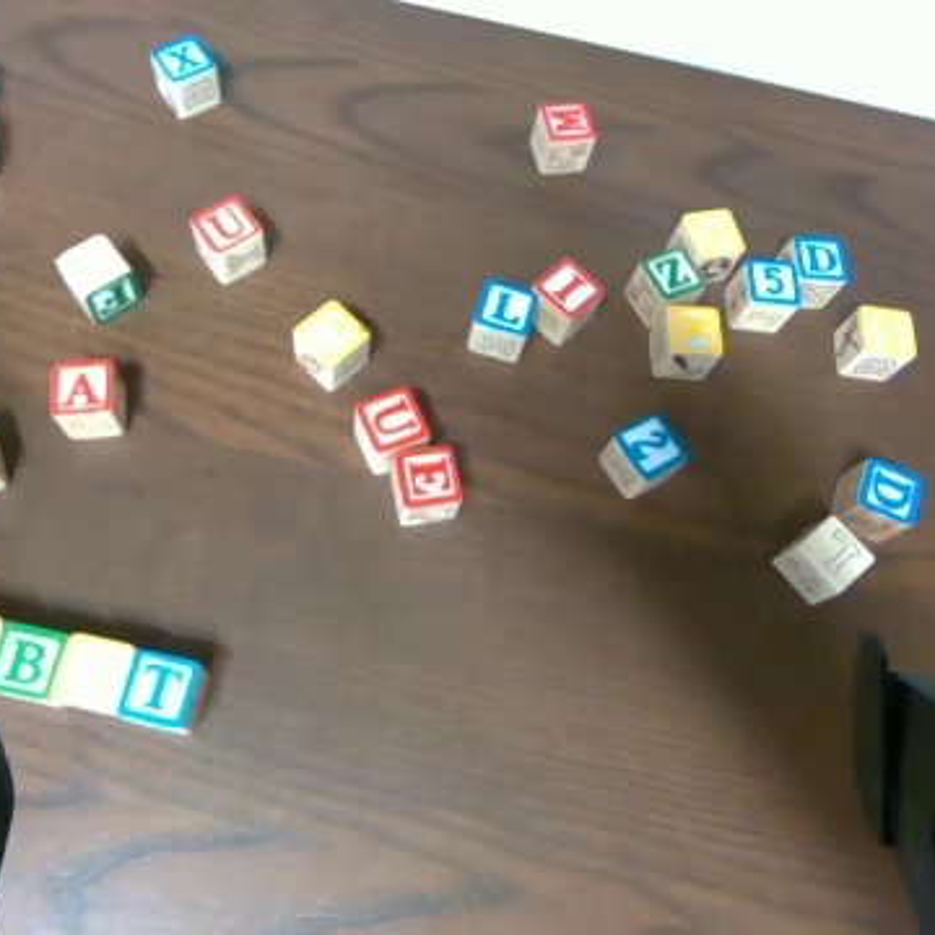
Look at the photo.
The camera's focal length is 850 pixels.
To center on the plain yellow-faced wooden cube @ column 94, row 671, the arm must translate left.
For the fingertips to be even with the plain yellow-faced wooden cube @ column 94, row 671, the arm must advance 23 cm.
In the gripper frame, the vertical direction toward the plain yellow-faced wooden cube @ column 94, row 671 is down.
